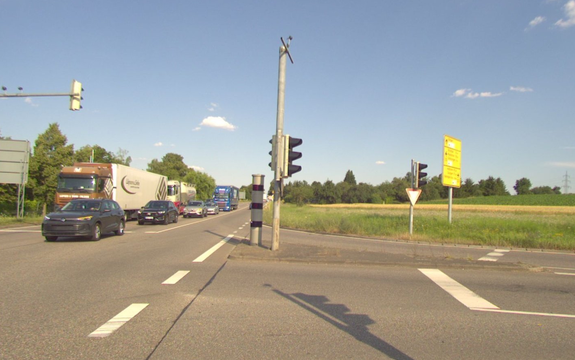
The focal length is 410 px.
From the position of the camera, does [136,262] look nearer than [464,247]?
Yes

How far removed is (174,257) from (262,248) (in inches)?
117

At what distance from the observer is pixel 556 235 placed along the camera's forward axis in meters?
15.9

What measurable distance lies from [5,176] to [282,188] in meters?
23.9

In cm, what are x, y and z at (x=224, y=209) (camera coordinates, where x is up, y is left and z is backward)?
(-438, 965, -6225)

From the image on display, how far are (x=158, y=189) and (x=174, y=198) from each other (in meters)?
5.44

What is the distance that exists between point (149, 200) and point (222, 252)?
23525 mm

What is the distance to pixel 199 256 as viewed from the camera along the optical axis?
12.1 metres

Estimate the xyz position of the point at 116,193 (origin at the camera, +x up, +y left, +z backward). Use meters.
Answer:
(-0.89, 11.44, -27.38)

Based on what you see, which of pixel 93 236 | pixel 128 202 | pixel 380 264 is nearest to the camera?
pixel 380 264

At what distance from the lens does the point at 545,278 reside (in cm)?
893

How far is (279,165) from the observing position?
12255mm

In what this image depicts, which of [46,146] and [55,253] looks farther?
[46,146]

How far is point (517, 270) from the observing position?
9598 mm

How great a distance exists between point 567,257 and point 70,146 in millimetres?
44619

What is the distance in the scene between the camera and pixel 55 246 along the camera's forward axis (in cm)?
1447

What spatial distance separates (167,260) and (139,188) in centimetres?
2235

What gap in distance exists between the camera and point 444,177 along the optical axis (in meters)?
19.9

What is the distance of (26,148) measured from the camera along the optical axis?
2752 cm

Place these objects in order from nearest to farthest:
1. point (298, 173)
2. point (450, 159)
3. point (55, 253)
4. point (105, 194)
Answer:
point (298, 173) < point (55, 253) < point (450, 159) < point (105, 194)

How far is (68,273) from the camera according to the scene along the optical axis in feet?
29.5

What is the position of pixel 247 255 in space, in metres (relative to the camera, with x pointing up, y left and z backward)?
(-2.08, 1.14, -11.53)

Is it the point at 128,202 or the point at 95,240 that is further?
the point at 128,202
